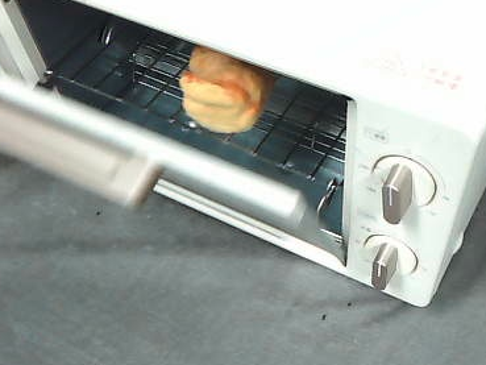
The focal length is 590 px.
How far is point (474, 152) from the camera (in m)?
0.285
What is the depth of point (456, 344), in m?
0.437
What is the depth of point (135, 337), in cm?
44.4
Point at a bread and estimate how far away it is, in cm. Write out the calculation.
Pixel: (225, 90)
Opposite edges: (181, 77), (262, 110)
Size in the image = √((262 − 181)² + (110 − 77)²) = 87 px
Physical size ≈ 5.5 cm
Distance from the camera = focal length × physical size ÷ size in the image = 590 × 5.5 ÷ 87 = 37.3 cm
